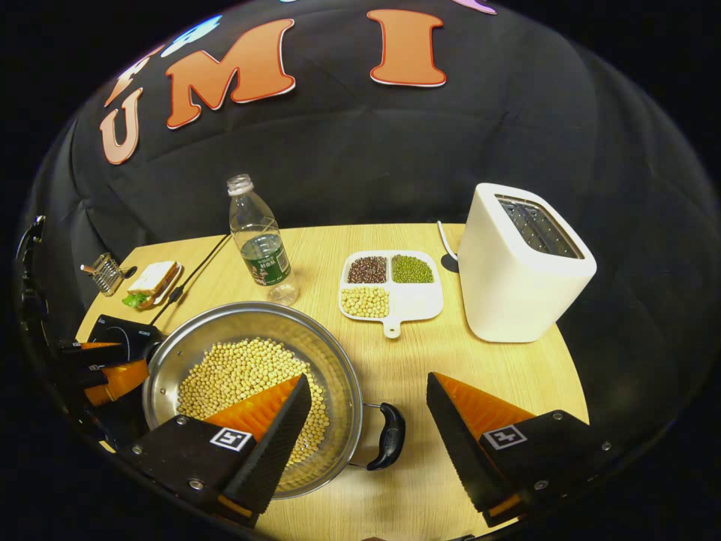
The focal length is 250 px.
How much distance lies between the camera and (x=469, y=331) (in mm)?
302

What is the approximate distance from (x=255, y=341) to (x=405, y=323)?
211mm

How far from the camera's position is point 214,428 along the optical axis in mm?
64

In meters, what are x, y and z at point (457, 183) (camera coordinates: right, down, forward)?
(0.227, -0.236, 0.507)

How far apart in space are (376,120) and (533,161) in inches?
15.21

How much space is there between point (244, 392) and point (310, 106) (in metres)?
0.569

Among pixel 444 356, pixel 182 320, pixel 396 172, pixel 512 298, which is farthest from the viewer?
pixel 396 172

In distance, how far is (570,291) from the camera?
179 millimetres

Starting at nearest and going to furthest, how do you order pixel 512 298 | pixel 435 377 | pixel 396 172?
pixel 435 377
pixel 512 298
pixel 396 172

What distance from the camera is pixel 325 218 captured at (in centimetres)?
59.4

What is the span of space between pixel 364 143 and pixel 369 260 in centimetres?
28.7

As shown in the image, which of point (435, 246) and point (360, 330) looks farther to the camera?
point (435, 246)

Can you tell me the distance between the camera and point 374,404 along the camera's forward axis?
235 millimetres

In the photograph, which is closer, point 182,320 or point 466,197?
point 182,320

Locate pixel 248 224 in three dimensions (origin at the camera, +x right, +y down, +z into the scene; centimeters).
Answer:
(-13.7, -6.5, 26.9)

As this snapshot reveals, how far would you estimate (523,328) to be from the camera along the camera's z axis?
0.241 m

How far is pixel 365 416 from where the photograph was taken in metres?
0.227

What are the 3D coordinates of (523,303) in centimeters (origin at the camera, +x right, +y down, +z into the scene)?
(17.3, 3.8, 21.2)

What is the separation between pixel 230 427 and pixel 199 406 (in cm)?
23.8

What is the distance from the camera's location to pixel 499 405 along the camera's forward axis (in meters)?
0.088

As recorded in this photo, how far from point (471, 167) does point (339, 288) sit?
0.429m

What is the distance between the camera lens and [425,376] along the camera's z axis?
260 mm

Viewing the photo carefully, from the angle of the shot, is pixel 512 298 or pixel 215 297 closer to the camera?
pixel 512 298
